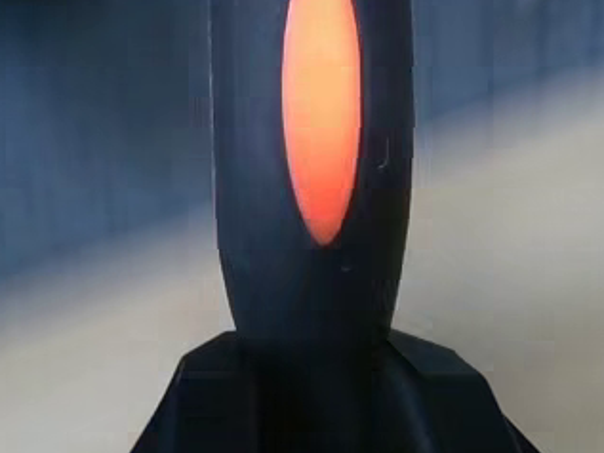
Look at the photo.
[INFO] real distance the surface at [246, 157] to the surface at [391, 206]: 17 millimeters.
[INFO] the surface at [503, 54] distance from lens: 324 millimeters.
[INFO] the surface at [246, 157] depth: 81 millimeters.
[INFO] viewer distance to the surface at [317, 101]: 79 millimeters.
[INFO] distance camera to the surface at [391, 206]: 84 millimeters.
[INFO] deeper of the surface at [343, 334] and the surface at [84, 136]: The surface at [84, 136].
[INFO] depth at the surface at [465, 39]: 314 millimeters.
